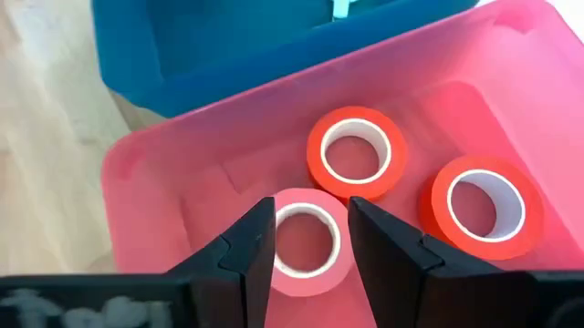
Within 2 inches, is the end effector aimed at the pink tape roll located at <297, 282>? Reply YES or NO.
NO
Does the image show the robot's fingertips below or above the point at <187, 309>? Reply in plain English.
The robot's fingertips appear above the point at <187, 309> in the image.
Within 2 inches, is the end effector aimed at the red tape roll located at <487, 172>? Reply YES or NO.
NO
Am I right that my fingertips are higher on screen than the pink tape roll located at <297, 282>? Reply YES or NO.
YES.
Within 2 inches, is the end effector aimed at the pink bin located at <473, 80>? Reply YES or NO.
NO
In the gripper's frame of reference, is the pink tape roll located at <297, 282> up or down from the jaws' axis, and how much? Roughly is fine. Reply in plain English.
Move 3 inches down.
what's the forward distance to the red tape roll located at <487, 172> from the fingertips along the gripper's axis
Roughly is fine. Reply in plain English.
3 inches forward.
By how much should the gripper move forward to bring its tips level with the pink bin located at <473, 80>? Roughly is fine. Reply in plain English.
It's 5 inches.
